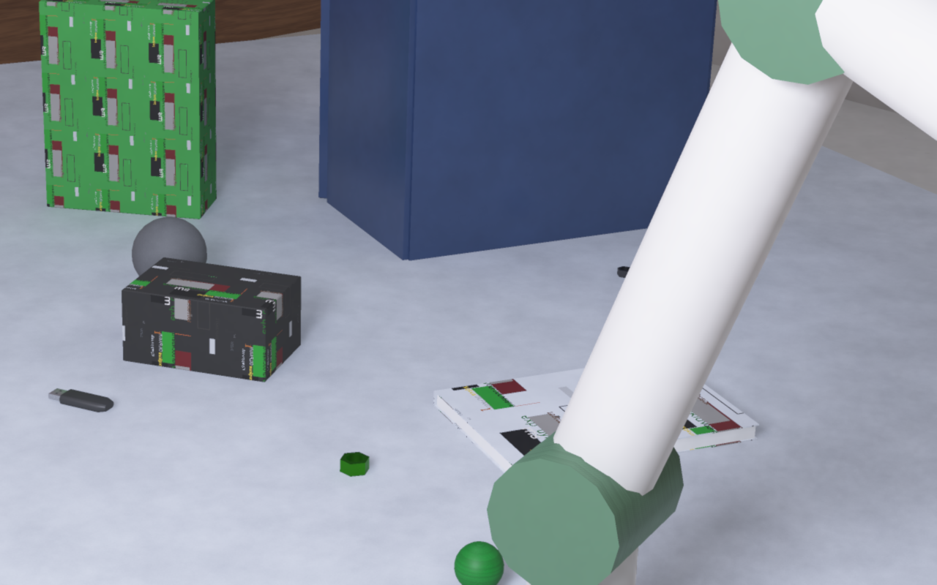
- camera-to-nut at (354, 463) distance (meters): 1.45
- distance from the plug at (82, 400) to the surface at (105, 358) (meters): 0.10
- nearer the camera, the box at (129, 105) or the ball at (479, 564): ball
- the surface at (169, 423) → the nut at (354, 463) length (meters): 0.17
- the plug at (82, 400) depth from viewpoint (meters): 1.54
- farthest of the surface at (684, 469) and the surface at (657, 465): surface at (684, 469)
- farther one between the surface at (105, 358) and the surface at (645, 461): surface at (105, 358)
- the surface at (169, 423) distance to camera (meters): 1.53
